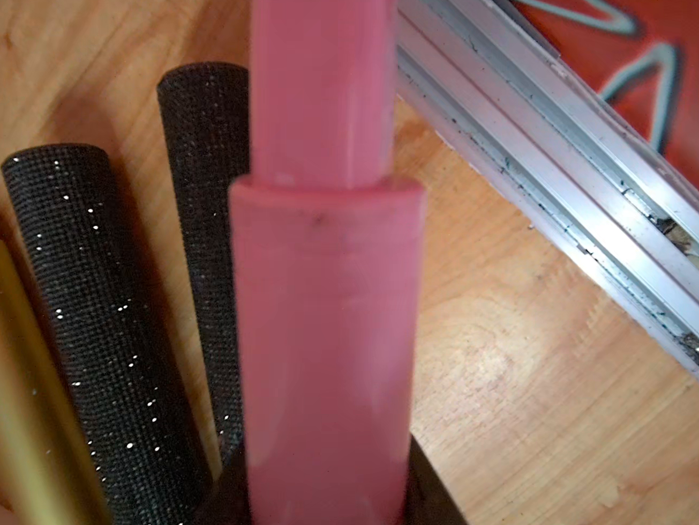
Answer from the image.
Along the camera's viewing axis, the point at 226,449 is one hundred forty-eight millimetres out.
The point at 44,372 lies at roughly one hundred seventy-two millimetres from the camera.
The camera sees the point at 137,483 at a depth of one hundred forty-nine millimetres.
The 3D distance between the point at 137,483 and the point at 577,312 comes to one hundred ninety-eight millimetres.
